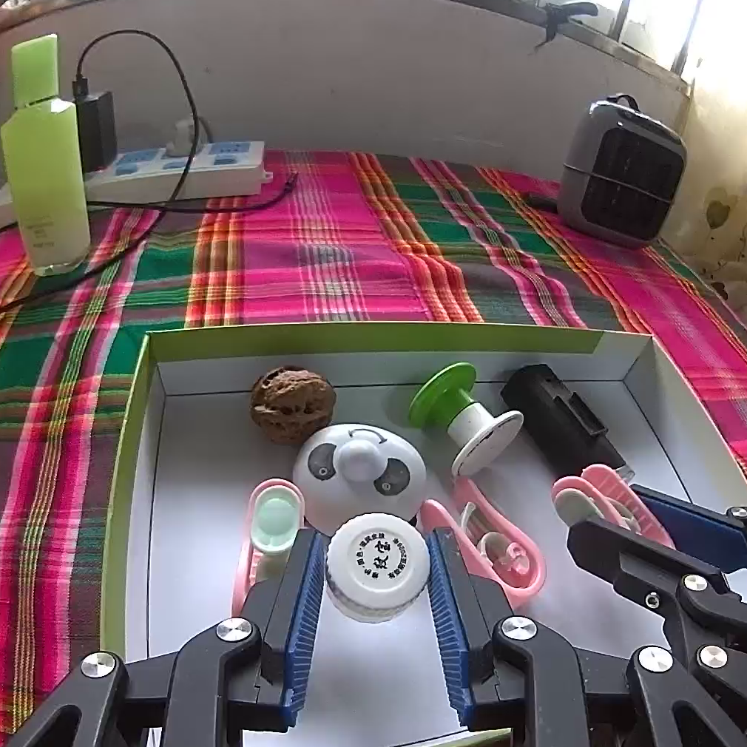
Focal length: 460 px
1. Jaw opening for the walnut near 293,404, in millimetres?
29 mm.
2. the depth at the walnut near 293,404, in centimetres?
15.5 cm.
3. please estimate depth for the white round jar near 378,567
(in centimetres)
11.0 cm.
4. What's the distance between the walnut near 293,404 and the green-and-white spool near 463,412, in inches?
2.4 in.
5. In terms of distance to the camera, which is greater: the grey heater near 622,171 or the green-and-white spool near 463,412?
The grey heater.
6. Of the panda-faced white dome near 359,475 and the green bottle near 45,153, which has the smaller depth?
The panda-faced white dome.
